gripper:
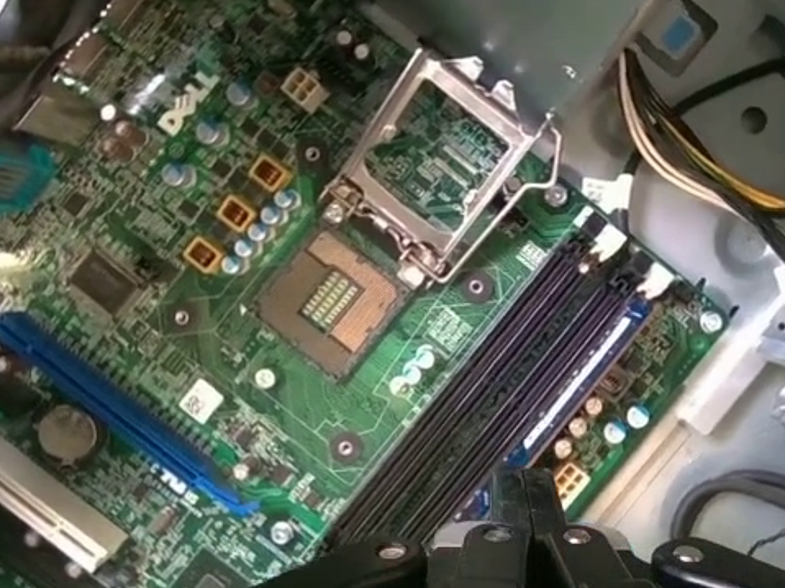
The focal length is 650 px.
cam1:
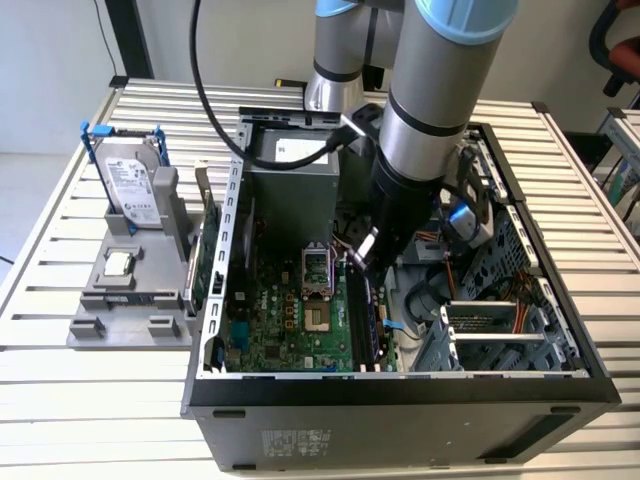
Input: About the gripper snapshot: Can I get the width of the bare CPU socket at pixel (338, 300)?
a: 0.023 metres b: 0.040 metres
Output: b: 0.040 metres
